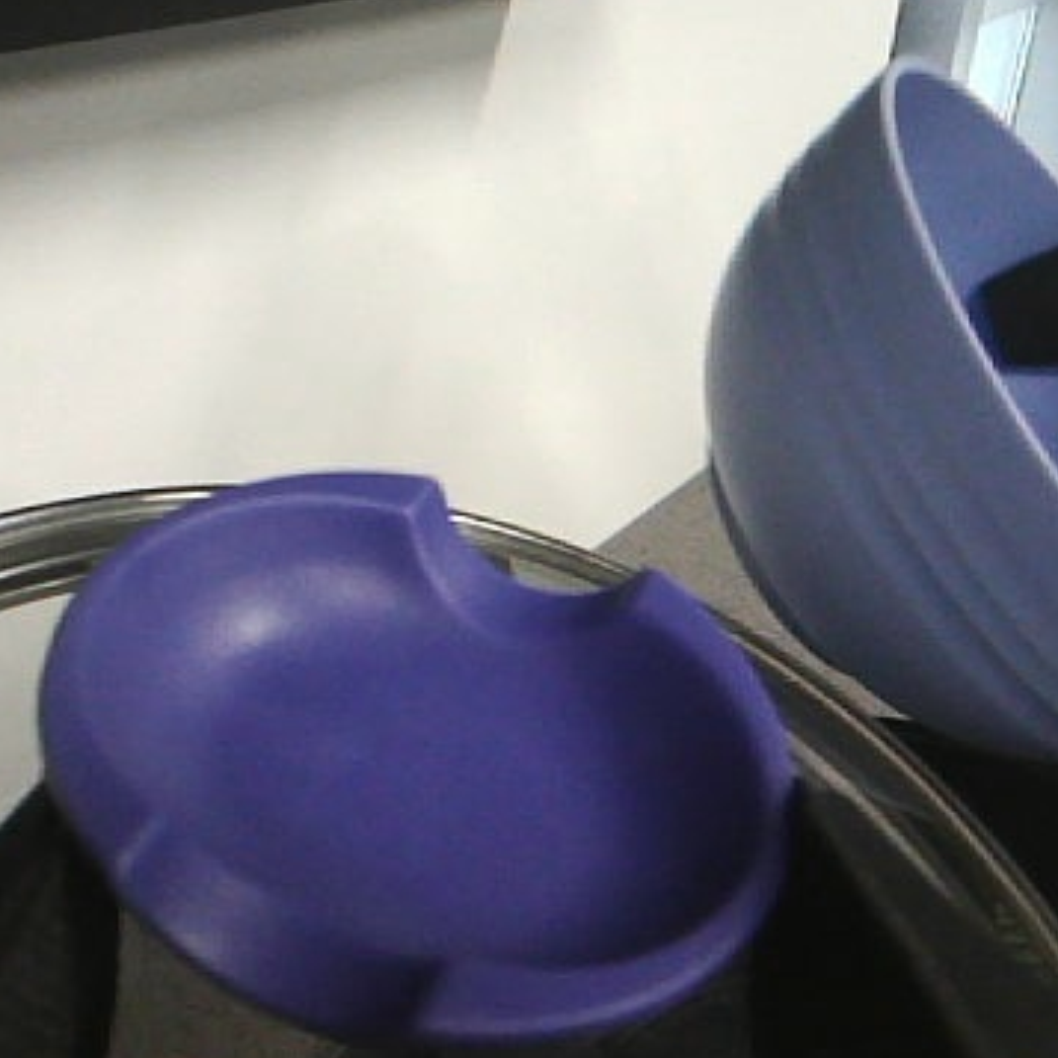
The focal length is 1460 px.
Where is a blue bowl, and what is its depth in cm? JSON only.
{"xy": [431, 795], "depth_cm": 12.3}
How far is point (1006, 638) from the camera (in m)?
0.25
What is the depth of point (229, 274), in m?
0.45
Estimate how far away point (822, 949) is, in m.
0.10
